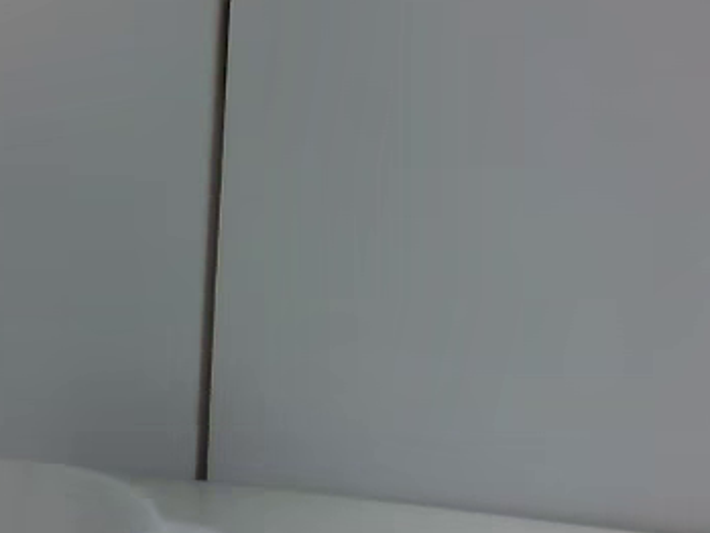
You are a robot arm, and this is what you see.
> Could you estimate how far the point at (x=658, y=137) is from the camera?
Around 0.474 m
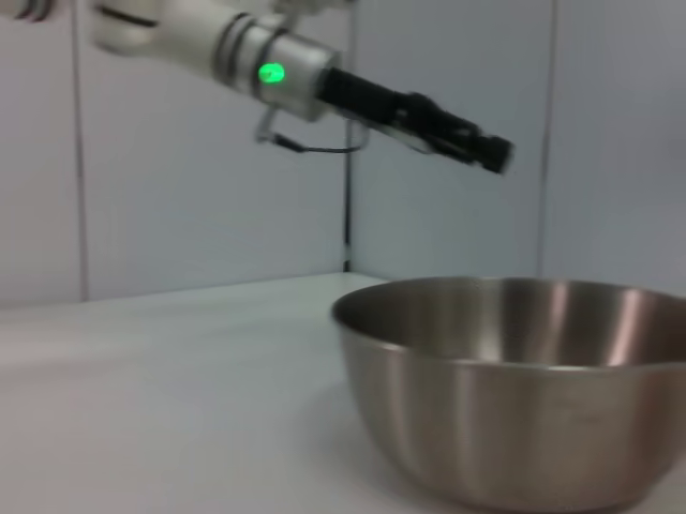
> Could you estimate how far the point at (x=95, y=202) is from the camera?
Around 0.812 m
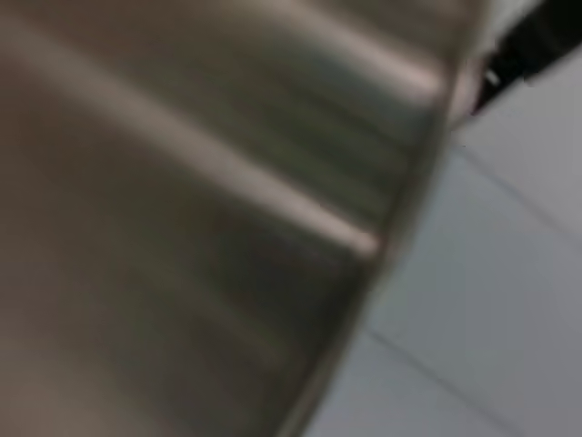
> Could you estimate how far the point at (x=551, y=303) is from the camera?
Around 0.578 m
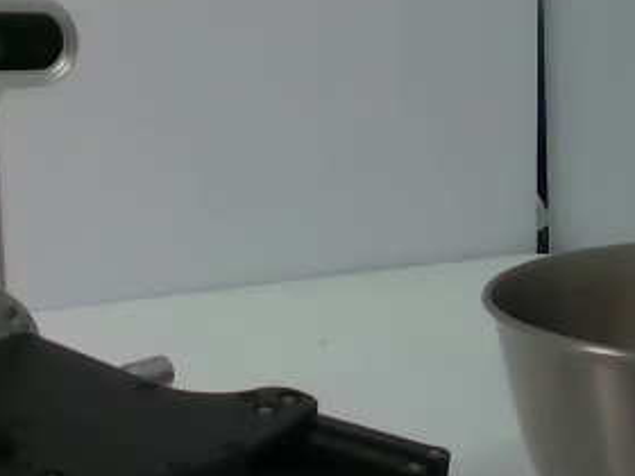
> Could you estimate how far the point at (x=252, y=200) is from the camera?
Around 0.919 m
